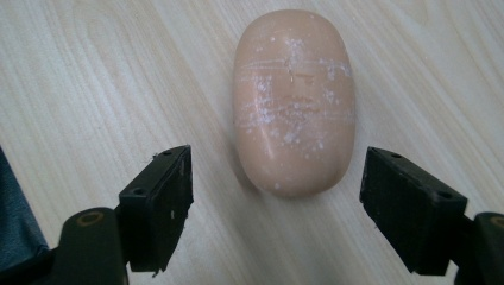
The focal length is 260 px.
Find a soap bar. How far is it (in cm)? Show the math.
Position in the image: (293, 82)
Endpoints: (233, 102), (353, 102)
Apparent size = 353 - 233 = 120 px
Physical size ≈ 5.6 cm
Distance = focal length * physical size / apparent size = 260 * 5.6 / 120 = 12.1 cm
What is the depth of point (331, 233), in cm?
13.8
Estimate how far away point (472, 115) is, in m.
0.14
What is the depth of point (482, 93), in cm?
14.6
